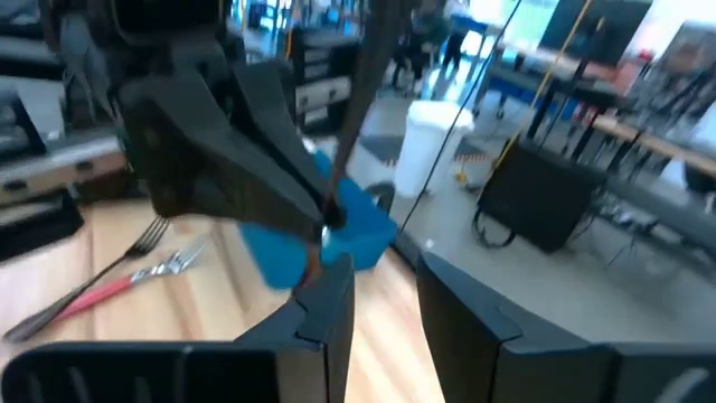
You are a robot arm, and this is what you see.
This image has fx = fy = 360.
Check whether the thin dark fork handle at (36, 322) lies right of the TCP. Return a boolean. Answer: false
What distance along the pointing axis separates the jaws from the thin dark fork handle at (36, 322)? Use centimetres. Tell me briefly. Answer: Roughly 17.6 centimeters.
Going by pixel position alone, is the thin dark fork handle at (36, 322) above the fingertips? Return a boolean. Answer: False.
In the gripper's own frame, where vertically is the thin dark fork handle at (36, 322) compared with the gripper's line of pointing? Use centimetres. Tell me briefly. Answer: Estimate: 16.4 centimeters down.
